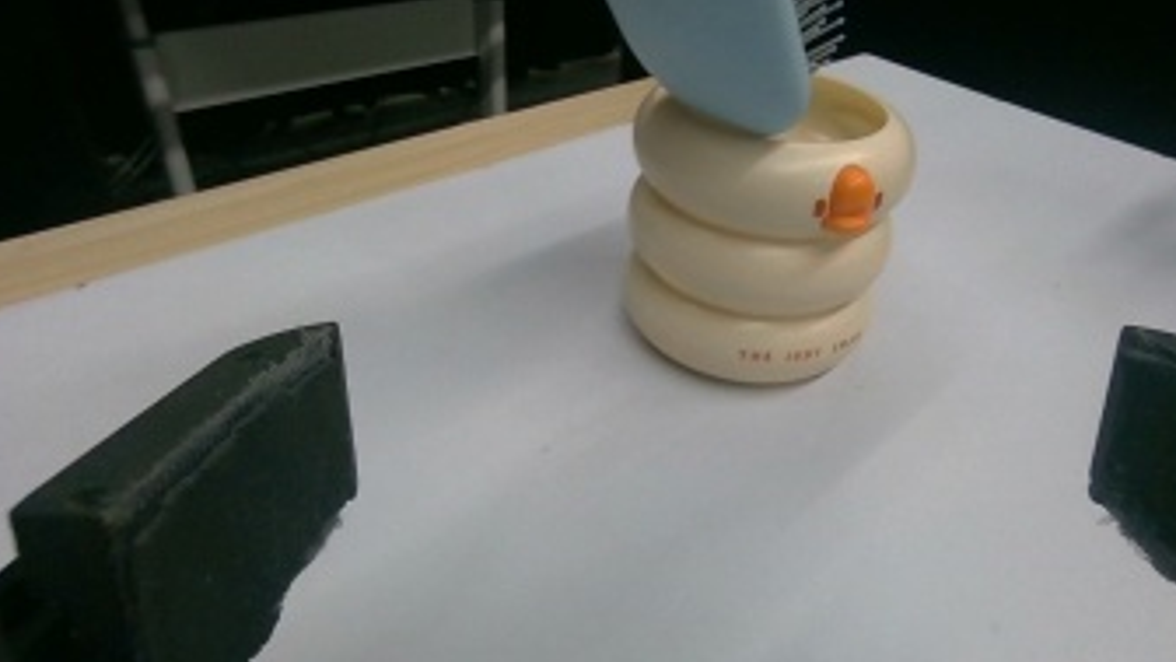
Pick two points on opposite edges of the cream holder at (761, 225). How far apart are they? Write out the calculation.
Physical size: about 9.5 cm
Edges: (630, 223), (889, 235)
Size in pixels = sqrt((889 - 630)^2 + (235 - 223)^2) = 259 px
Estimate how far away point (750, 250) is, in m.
0.259
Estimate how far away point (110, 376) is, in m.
0.271
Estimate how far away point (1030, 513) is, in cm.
25.8
